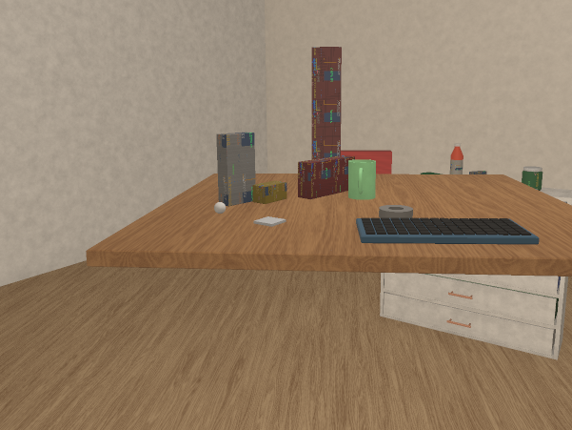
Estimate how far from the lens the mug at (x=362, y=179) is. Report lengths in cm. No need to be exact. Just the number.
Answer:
118
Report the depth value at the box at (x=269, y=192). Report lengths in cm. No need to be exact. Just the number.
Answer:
119
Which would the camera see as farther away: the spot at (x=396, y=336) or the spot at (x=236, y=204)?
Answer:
spot at (x=396, y=336)
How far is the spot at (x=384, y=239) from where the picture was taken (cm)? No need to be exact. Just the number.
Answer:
85
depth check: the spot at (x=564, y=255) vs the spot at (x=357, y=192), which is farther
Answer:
spot at (x=357, y=192)
